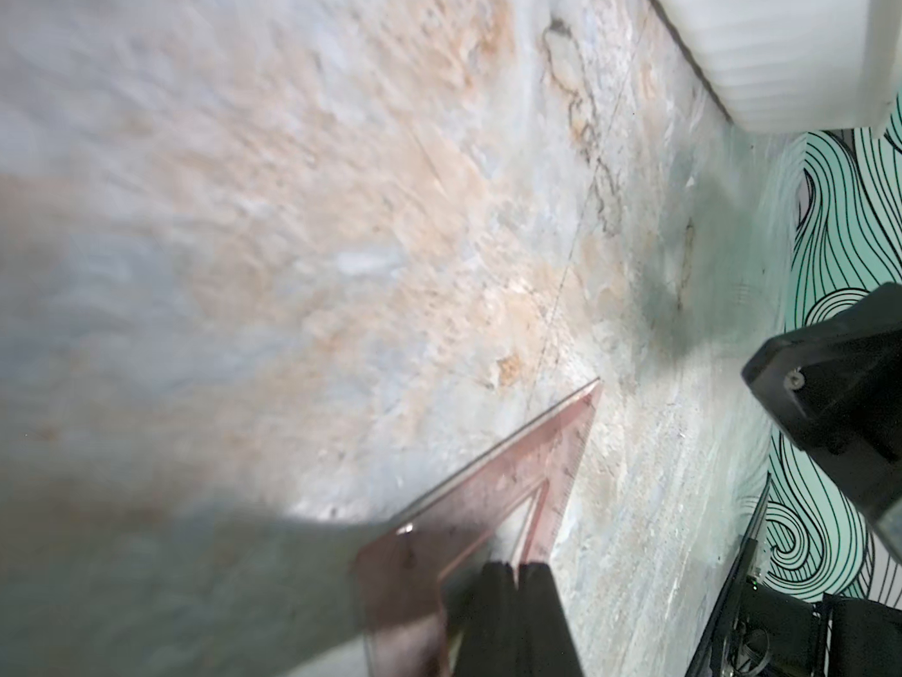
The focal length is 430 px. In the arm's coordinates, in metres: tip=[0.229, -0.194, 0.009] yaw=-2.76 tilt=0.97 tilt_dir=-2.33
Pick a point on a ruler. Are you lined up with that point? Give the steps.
Ruler: at (525, 472)
Spot straight below the gripper: (493, 573)
Gap right in the picture ≈ 0.011 m
Gap up in the picture ≈ 0.019 m
Picture right, in the arm's axes = (cos(yaw), sin(yaw)) = (cos(-2.76), sin(-2.76)) = (-0.928, -0.372)
Picture up, in the arm's axes = (-sin(yaw), cos(yaw)) = (0.372, -0.928)
Move = gap right × picture right + gap up × picture up = 0.011 × (-0.928, -0.372) + 0.019 × (0.372, -0.928) = (-0.003, -0.022) m
Target = tip + move = (0.229, -0.194) + (-0.003, -0.022) = (0.226, -0.216) m
Distance to move = √((-0.003)² + (-0.022)²) = 0.022 m
Lined up (within 0.02 m)? 0.022 ≥ 0.02, so no
